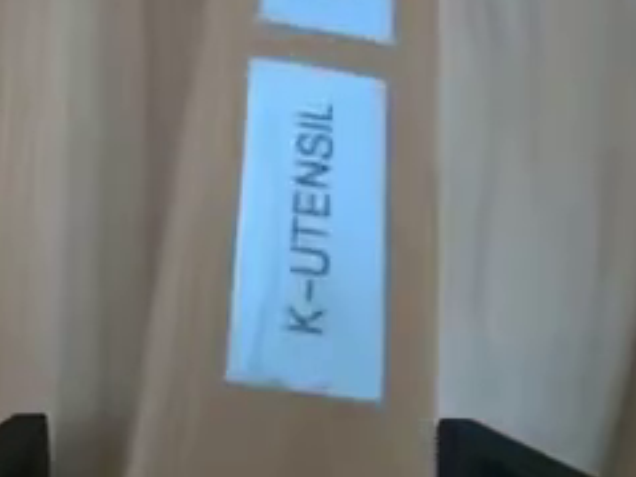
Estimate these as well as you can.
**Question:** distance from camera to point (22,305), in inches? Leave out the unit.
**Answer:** 4.4

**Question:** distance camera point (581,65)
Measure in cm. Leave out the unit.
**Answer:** 13.3

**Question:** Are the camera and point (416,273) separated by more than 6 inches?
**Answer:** No.

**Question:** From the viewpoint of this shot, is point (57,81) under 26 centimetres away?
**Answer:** Yes.

